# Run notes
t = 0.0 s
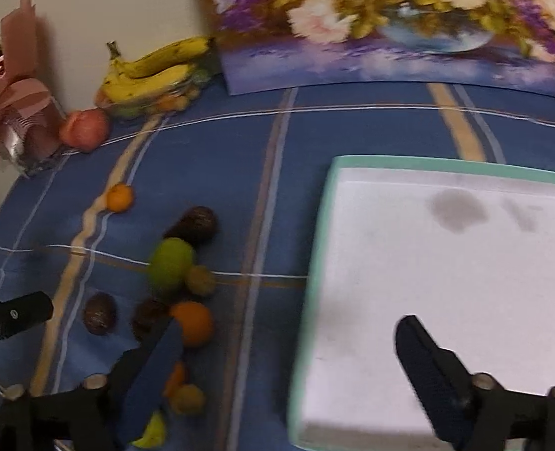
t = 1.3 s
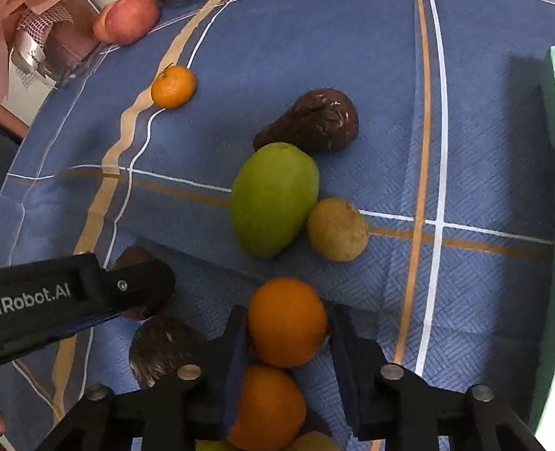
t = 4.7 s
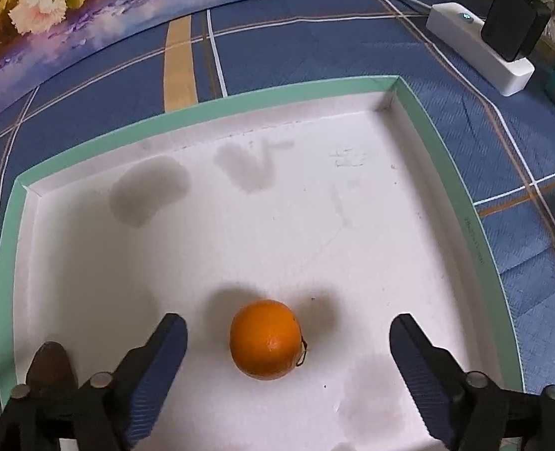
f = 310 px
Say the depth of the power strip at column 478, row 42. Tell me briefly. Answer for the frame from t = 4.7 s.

I'd estimate 193 mm.

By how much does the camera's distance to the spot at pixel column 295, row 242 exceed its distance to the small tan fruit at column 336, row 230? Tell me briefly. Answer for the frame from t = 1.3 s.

24 mm farther.

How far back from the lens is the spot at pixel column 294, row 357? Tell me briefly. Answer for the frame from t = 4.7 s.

The spot at pixel column 294, row 357 sits about 116 mm away.

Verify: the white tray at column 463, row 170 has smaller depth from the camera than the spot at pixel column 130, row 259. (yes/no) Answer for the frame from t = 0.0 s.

yes

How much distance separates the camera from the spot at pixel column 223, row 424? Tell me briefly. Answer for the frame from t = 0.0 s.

The camera is 177 mm from the spot at pixel column 223, row 424.

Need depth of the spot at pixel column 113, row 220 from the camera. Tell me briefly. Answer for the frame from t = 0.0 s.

Maybe 323 mm.

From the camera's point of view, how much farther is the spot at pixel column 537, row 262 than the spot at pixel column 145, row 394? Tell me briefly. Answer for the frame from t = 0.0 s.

Around 113 mm, I think.

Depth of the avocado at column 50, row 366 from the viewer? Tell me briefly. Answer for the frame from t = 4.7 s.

Somewhere near 124 mm.

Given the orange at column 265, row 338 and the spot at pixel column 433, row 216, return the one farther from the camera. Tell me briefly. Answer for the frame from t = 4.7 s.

That's the spot at pixel column 433, row 216.

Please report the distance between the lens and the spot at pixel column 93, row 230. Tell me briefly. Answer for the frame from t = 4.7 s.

Around 175 mm.

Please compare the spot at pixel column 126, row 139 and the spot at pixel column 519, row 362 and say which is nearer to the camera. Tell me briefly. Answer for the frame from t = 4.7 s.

The spot at pixel column 519, row 362, by the look of it.

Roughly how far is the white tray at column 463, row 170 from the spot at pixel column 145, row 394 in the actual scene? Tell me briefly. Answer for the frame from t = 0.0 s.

My estimate is 276 mm.

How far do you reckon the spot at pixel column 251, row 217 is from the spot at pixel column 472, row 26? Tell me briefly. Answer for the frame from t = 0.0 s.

approx 381 mm

